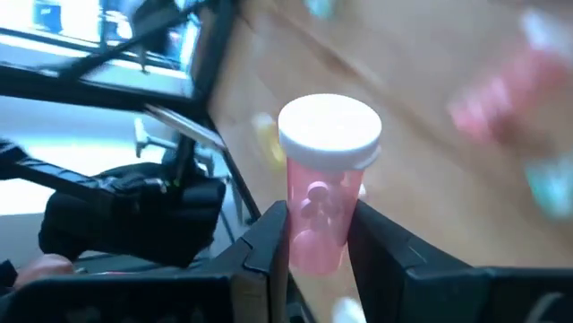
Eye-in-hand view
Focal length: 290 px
The span of the white cap from edge to edge is 2.7 centimeters.
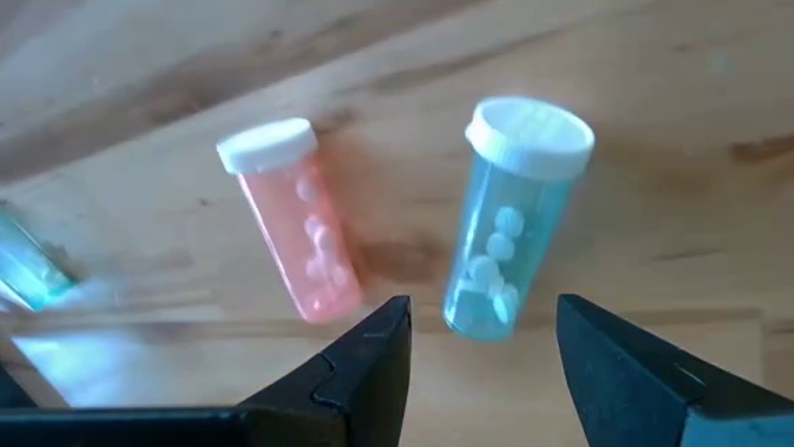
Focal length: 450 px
The span of the pink bottle at x=292, y=217 from edge to edge is 2.5 centimeters.
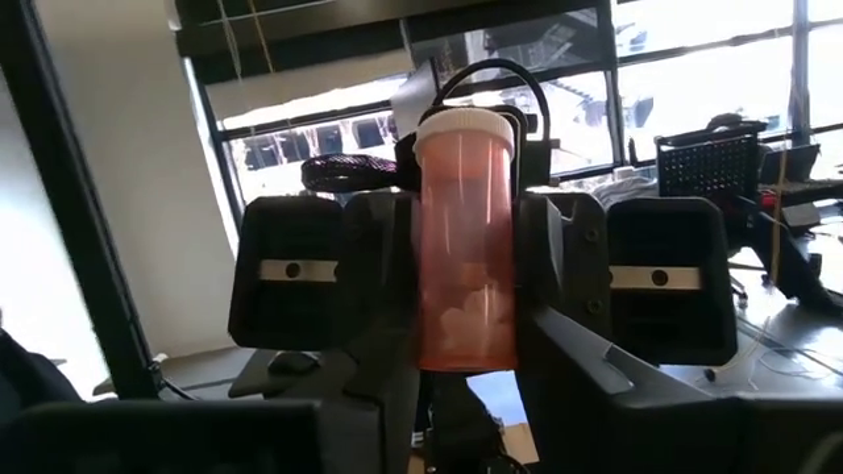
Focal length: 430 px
The span of the bottle from edge to edge is 2.2 centimeters.
